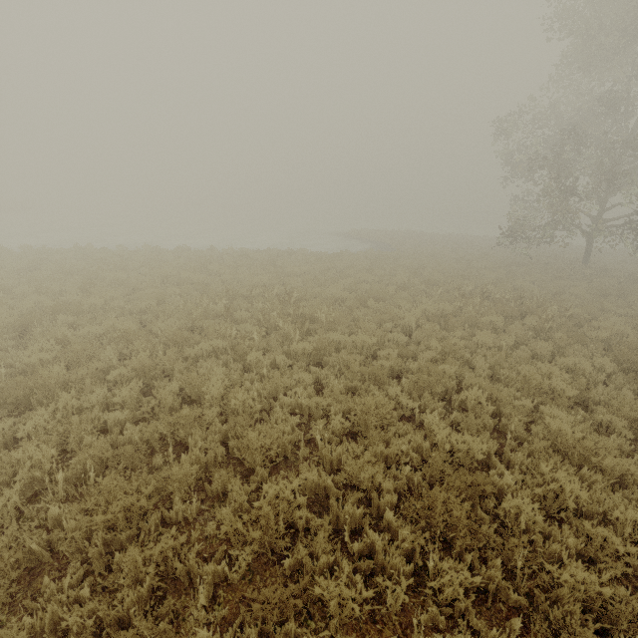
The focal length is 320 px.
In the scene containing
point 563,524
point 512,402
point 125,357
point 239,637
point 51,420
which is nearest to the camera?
point 239,637

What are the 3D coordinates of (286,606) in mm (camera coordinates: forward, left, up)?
(3096, 314, -2791)

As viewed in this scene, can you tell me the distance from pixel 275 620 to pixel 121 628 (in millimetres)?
1519

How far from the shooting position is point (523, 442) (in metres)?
5.92

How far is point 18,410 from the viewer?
19.0 ft

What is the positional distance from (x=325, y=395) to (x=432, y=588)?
3.44 m

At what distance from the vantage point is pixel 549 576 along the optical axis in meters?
3.70

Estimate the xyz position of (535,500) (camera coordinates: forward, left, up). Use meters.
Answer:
(4.54, -3.09, -2.59)

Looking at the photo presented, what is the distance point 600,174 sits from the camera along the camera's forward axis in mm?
17375

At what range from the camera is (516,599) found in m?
3.42

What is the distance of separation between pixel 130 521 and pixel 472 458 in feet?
16.9

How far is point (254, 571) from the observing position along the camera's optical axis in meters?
3.66

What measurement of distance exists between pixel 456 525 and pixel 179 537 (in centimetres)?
334

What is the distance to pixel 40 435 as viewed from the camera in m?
5.03

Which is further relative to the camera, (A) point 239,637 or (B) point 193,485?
(B) point 193,485

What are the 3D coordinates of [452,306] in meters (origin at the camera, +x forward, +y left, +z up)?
(11.38, -4.75, 0.44)

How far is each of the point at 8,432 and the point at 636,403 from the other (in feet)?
38.4

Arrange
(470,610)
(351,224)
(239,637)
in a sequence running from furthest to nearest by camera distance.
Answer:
(351,224)
(470,610)
(239,637)

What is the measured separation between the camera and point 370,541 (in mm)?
3859

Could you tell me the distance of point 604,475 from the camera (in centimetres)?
504

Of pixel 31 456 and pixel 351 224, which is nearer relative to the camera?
pixel 31 456

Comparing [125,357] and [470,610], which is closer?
[470,610]

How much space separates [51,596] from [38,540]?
84 centimetres
